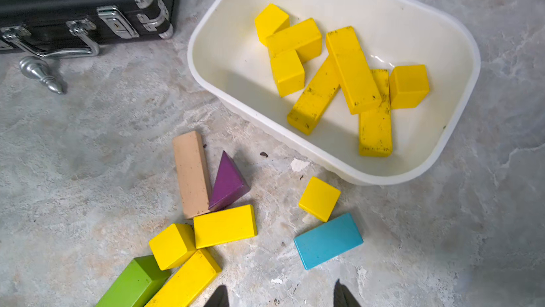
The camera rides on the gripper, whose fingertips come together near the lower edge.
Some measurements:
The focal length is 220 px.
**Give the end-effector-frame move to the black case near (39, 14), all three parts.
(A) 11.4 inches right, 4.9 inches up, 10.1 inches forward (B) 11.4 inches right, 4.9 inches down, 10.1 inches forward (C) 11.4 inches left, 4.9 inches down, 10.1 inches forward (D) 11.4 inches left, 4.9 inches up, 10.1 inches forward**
(D) 11.4 inches left, 4.9 inches up, 10.1 inches forward

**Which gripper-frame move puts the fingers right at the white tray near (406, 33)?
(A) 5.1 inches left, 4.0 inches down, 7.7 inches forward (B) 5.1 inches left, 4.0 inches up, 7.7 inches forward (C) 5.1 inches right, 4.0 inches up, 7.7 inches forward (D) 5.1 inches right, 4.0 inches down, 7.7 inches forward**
(C) 5.1 inches right, 4.0 inches up, 7.7 inches forward

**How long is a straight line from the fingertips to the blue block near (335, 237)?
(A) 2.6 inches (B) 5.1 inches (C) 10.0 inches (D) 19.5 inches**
(B) 5.1 inches

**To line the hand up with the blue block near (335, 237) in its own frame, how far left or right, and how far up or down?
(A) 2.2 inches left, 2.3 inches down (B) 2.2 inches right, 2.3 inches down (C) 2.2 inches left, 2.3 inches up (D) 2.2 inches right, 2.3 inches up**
(B) 2.2 inches right, 2.3 inches down

